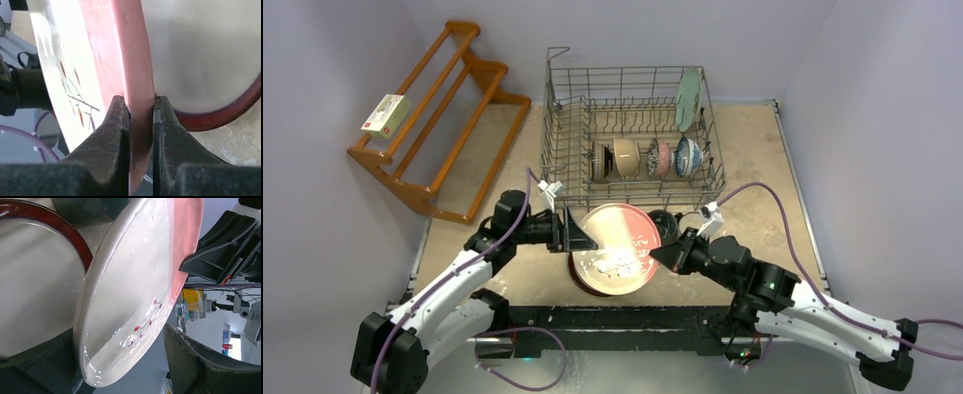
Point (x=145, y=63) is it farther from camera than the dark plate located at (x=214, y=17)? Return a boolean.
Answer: False
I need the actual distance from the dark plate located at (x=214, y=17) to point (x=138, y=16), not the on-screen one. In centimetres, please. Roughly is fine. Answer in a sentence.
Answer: The distance of the dark plate located at (x=214, y=17) from point (x=138, y=16) is about 21 centimeters.
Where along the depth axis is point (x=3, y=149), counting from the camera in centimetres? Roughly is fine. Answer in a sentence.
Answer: The camera sees point (x=3, y=149) at a depth of 75 centimeters.
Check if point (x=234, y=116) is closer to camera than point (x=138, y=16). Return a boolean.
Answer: False
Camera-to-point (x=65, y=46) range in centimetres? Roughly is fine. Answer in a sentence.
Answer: From the lens, point (x=65, y=46) is about 22 centimeters away.
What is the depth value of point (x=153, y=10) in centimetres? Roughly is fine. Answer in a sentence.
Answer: The distance from the camera to point (x=153, y=10) is 35 centimeters.
